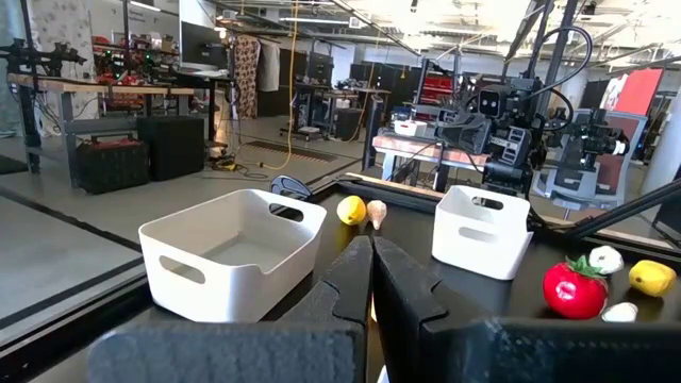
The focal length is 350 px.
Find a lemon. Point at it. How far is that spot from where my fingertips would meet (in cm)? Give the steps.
Where the fingertips would meet: at (374, 254), depth: about 11.0 cm
Lemon: at (351, 211), depth: about 61.3 cm
Ahead = object depth - fingertip depth = 61.3 - 11.0 = 50.3 cm
Right of the fingertips: about 0.6 cm
Down from the fingertips: about 1.1 cm
Distance = sqrt(ahead^2 + right^2 + down^2) = sqrt(50.3^2 + 0.6^2 + 1.1^2) = 50.3 cm
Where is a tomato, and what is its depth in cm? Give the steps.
Location: (576, 287)
Opposite edges: (548, 304), (602, 277)
Size in pixels = sqrt((602 - 548)^2 + (304 - 277)^2) = 60 px
Physical size: about 6.9 cm
Depth = focal length * physical size / size in pixels = 350 * 6.9 / 60 = 40.2 cm
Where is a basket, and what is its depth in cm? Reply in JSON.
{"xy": [481, 235], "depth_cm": 49.2}
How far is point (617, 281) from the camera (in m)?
0.53
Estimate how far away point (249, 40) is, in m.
4.98
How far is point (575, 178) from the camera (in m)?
2.64
